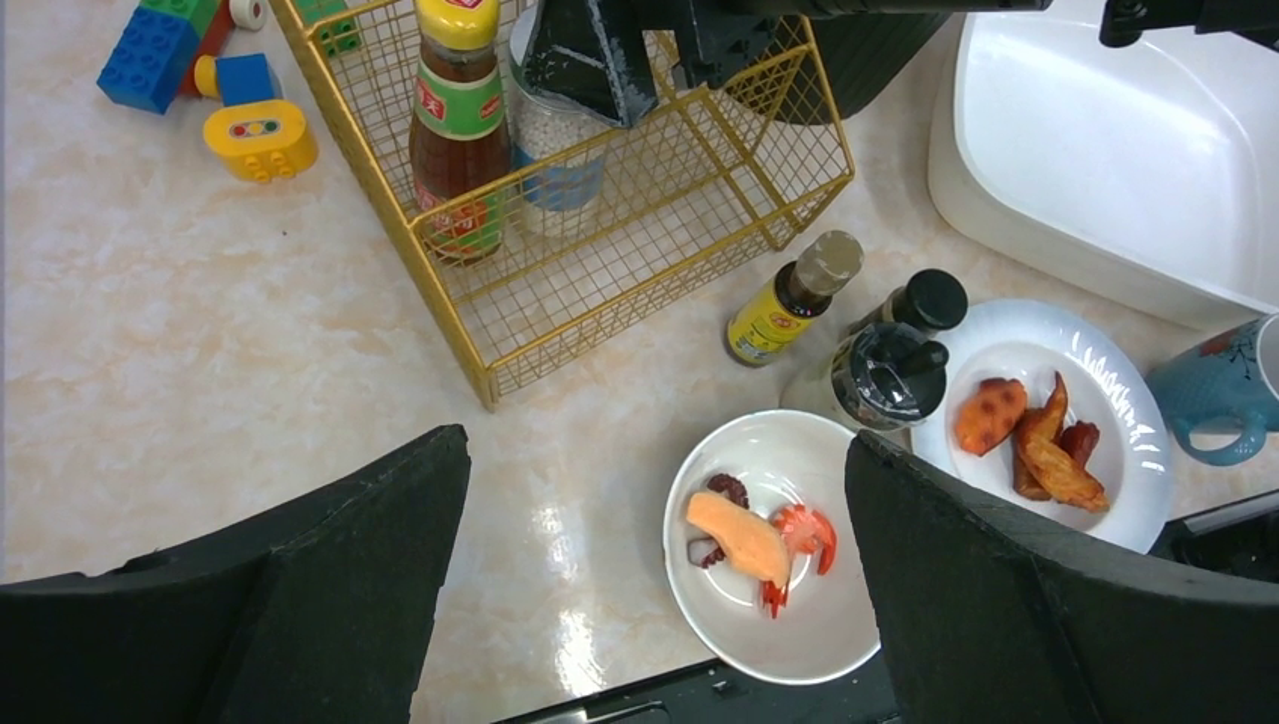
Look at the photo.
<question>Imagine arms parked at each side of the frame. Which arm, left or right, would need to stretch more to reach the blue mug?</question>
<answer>left</answer>
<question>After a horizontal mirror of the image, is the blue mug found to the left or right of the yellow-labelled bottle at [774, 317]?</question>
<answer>left</answer>
